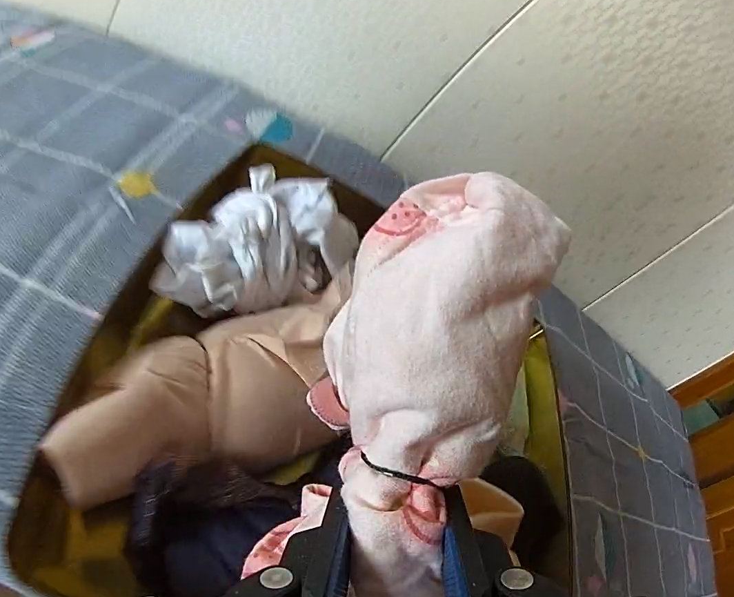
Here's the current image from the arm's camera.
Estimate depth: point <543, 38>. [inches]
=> 14 inches.
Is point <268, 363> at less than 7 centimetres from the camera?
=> No.
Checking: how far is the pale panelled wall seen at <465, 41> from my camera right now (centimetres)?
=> 39 centimetres.
